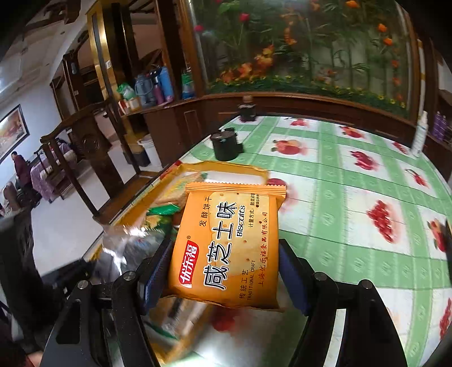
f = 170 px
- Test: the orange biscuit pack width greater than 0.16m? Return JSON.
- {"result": false}
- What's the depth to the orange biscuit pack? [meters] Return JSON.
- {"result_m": 0.102}
